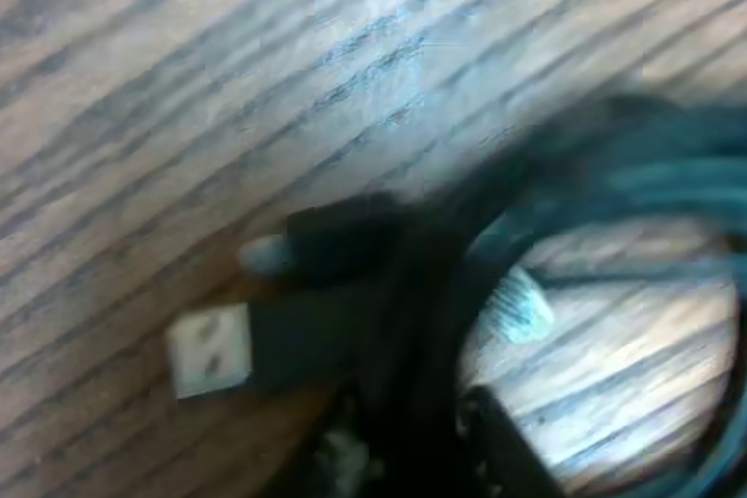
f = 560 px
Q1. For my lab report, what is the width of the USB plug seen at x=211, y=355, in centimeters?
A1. 1.6 cm

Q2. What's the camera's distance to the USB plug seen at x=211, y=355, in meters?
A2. 0.094 m

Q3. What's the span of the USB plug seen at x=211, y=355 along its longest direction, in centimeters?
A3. 3.3 cm

